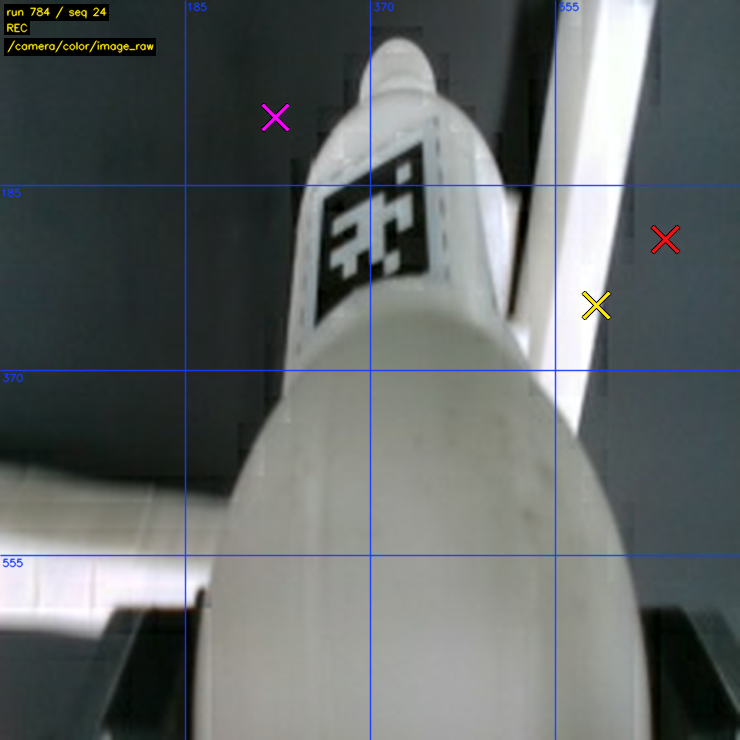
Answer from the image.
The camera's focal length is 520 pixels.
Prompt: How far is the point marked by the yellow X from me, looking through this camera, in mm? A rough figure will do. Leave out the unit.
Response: 201

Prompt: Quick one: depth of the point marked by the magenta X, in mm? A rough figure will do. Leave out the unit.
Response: 202

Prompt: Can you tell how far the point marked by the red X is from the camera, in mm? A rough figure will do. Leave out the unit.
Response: 233

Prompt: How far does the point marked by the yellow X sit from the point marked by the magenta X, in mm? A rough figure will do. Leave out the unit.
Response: 130

